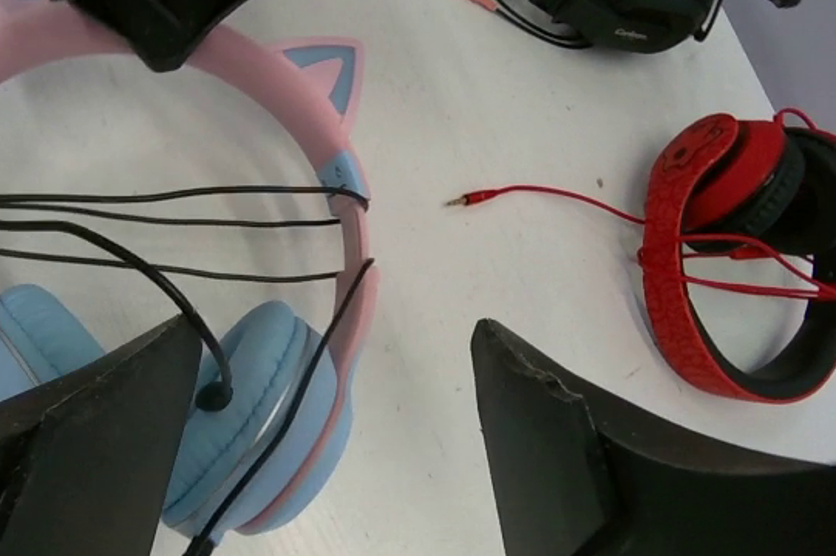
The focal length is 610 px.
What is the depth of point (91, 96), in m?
0.297
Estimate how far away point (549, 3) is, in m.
0.391
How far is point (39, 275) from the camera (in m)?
0.271
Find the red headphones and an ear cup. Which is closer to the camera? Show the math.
Red headphones: at (770, 181), depth: about 34.9 cm
Ear cup: at (17, 342), depth: about 18.2 cm
Depths: 18.2 < 34.9
Answer: ear cup
